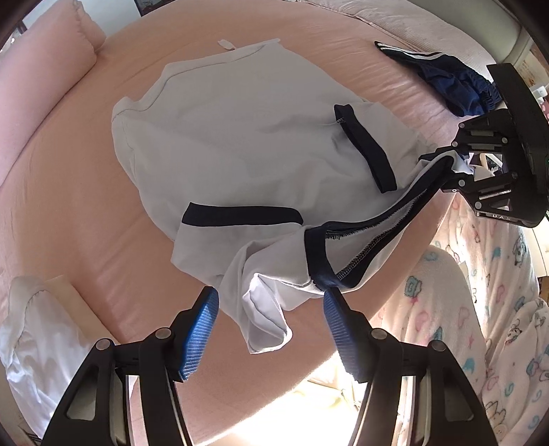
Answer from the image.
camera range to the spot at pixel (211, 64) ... 29 cm
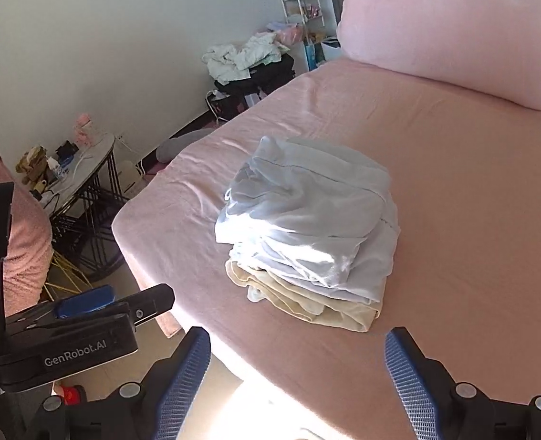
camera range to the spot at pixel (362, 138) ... 64 cm
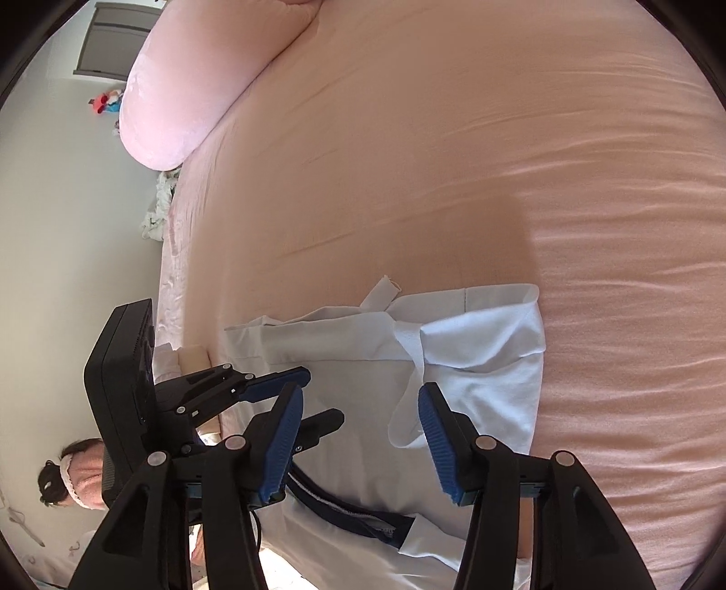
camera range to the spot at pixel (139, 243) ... 173 cm
